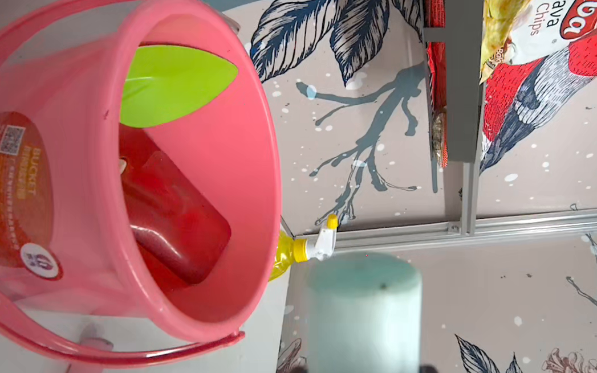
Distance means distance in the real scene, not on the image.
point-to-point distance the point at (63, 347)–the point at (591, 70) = 0.714 m.
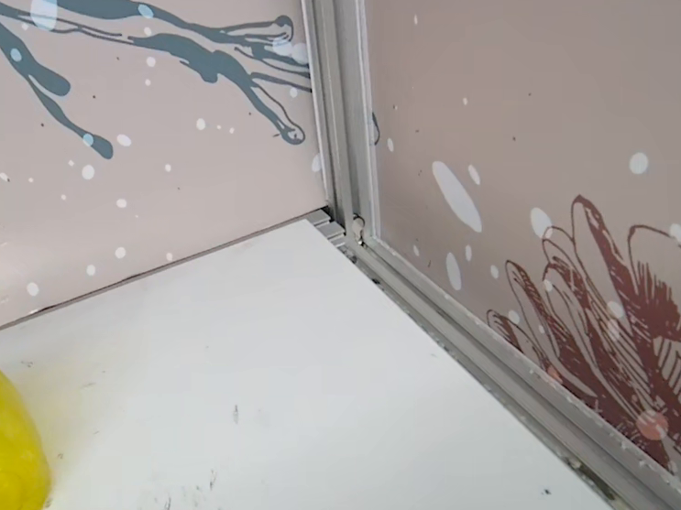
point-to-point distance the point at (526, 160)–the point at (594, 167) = 0.054 m.
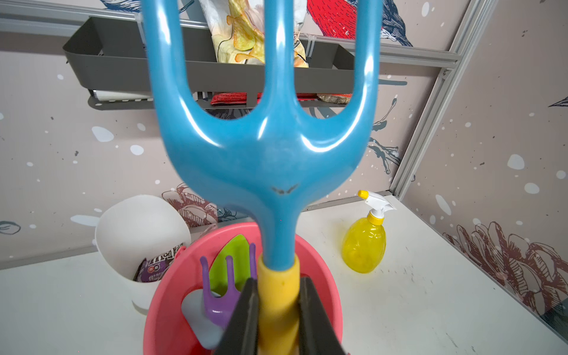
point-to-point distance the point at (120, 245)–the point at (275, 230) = 0.382 m.
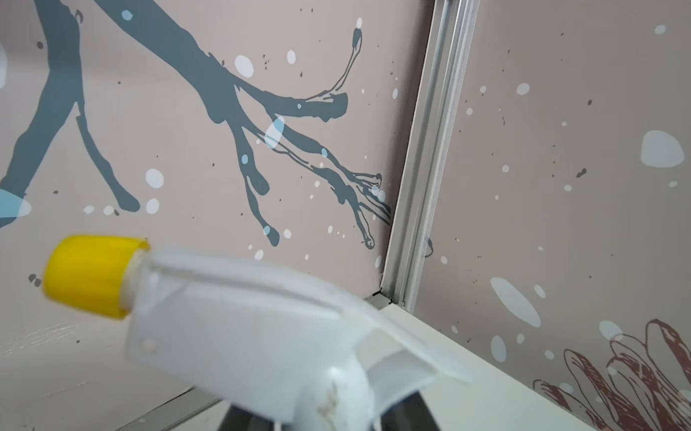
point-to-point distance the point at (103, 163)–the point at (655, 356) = 0.507 m.
